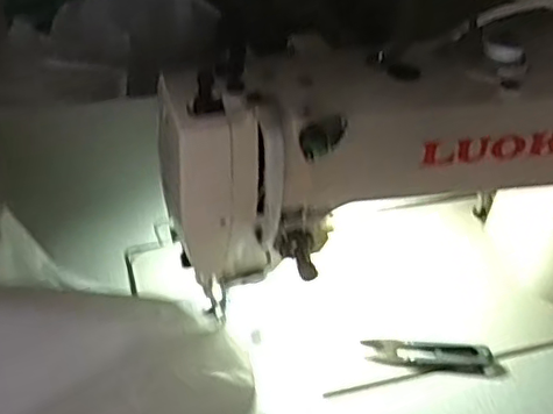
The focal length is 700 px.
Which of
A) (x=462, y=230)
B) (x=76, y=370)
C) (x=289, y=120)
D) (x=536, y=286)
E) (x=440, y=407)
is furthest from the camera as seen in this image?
(x=462, y=230)

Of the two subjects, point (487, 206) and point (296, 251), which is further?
point (487, 206)

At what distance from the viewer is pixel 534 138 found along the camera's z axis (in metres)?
0.450

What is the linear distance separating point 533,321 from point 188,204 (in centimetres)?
38.0

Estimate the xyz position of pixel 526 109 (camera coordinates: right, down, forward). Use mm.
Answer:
(157, -61, 440)

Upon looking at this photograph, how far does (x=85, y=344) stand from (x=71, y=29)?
1590mm

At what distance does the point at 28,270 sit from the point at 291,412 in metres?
0.233

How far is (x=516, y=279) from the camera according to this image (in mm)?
649

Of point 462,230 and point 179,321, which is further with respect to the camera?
point 462,230

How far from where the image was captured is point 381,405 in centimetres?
51.4

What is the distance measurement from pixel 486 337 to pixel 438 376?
0.614ft

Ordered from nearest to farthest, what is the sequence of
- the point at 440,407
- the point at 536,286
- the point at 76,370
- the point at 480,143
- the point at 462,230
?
the point at 76,370, the point at 480,143, the point at 440,407, the point at 536,286, the point at 462,230

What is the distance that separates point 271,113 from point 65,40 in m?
1.580

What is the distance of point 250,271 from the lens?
0.486 metres

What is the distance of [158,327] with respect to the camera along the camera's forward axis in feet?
1.398

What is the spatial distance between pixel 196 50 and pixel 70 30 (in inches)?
13.47

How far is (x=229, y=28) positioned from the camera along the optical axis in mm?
1793

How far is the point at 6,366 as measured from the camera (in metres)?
0.306

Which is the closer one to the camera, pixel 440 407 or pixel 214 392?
pixel 214 392

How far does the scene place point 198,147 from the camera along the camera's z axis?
390mm

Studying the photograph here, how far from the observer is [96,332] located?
0.375 m

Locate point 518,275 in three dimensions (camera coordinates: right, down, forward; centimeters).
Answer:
(22.2, 6.2, 64.3)

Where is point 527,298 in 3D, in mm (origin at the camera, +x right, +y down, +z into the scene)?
(228, 83, 636)
